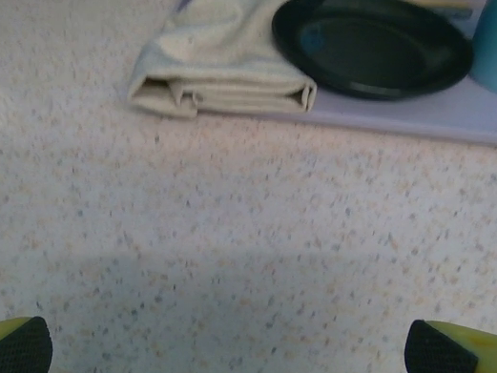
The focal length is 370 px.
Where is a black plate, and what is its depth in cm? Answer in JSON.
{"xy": [369, 46], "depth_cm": 29.3}
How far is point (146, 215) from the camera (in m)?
0.207
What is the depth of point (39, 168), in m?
0.229
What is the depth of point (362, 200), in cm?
21.5
